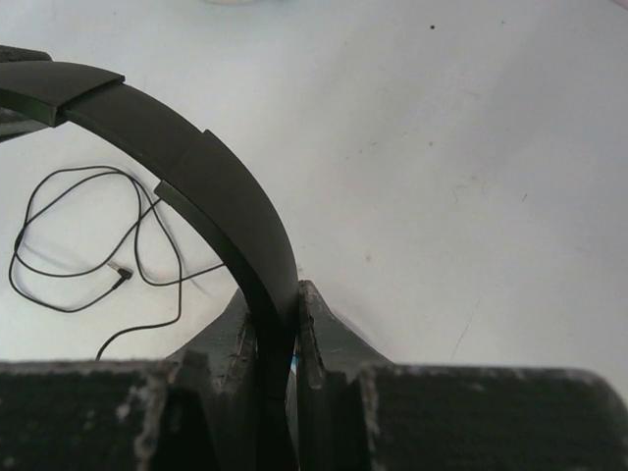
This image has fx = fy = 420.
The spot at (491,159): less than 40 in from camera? Yes
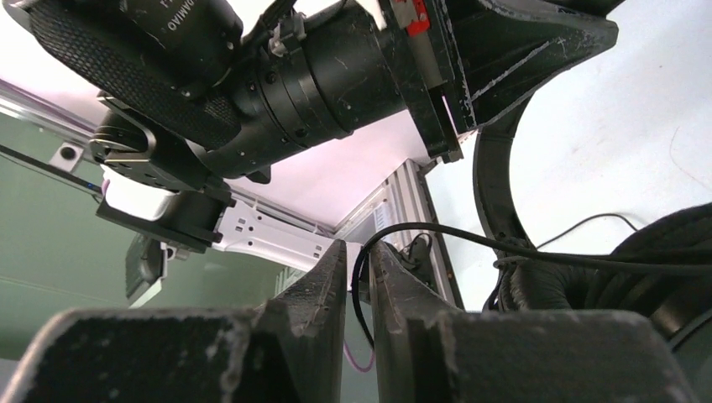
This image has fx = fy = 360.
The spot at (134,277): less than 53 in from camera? Yes
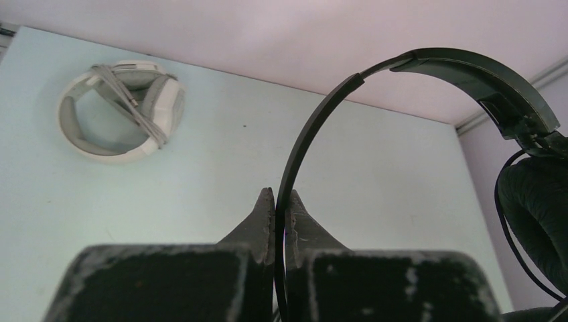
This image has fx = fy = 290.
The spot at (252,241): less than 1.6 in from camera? No
